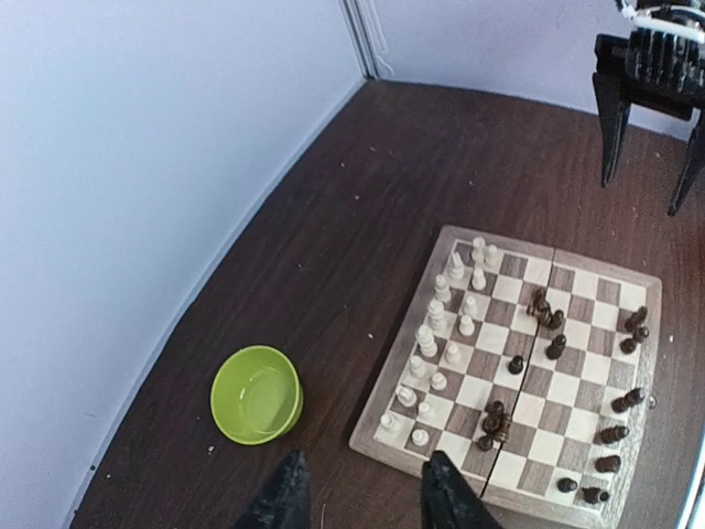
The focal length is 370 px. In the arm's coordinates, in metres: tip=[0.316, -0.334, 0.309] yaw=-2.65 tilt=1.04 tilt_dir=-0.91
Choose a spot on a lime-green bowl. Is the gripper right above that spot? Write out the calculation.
Lime-green bowl: at (256, 393)
Spot straight below the gripper: (446, 484)
Error right in the picture ≈ -0.217 m
Error up in the picture ≈ 0.105 m
Picture right, in the arm's axes = (cos(yaw), sin(yaw)) = (cos(-2.65), sin(-2.65)) = (-0.882, -0.472)
Picture up, in the arm's axes = (-sin(yaw), cos(yaw)) = (0.472, -0.882)
Move = error right × picture right + error up × picture up = -0.217 × (-0.882, -0.472) + 0.105 × (0.472, -0.882) = (0.241, 0.010) m
New position = tip + move = (0.316, -0.334) + (0.241, 0.010) = (0.557, -0.324) m
Distance to move = √(0.241² + 0.010²) = 0.241 m
Lined up (within 0.02 m)? 0.241 ≥ 0.02, so no
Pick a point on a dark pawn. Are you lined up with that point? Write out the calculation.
Dark pawn: at (554, 349)
Spot straight below the gripper: (446, 484)
Error right in the picture ≈ 0.119 m
Error up in the picture ≈ 0.113 m
Picture right, in the arm's axes = (cos(yaw), sin(yaw)) = (cos(-2.65), sin(-2.65)) = (-0.882, -0.472)
Picture up, in the arm's axes = (-sin(yaw), cos(yaw)) = (0.472, -0.882)
Move = error right × picture right + error up × picture up = 0.119 × (-0.882, -0.472) + 0.113 × (0.472, -0.882) = (-0.052, -0.156) m
New position = tip + move = (0.316, -0.334) + (-0.052, -0.156) = (0.264, -0.490) m
Distance to move = √((-0.052)² + (-0.156)²) = 0.164 m
Lined up (within 0.02 m)? 0.164 ≥ 0.02, so no
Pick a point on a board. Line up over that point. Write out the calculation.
Board: at (559, 399)
Spot straight below the gripper: (446, 484)
Error right in the picture ≈ 0.120 m
Error up in the picture ≈ 0.069 m
Picture right, in the arm's axes = (cos(yaw), sin(yaw)) = (cos(-2.65), sin(-2.65)) = (-0.882, -0.472)
Picture up, in the arm's axes = (-sin(yaw), cos(yaw)) = (0.472, -0.882)
Move = error right × picture right + error up × picture up = 0.120 × (-0.882, -0.472) + 0.069 × (0.472, -0.882) = (-0.073, -0.117) m
New position = tip + move = (0.316, -0.334) + (-0.073, -0.117) = (0.243, -0.451) m
Distance to move = √((-0.073)² + (-0.117)²) = 0.138 m
Lined up to begin with (within 0.02 m)? 0.138 ≥ 0.02, so no
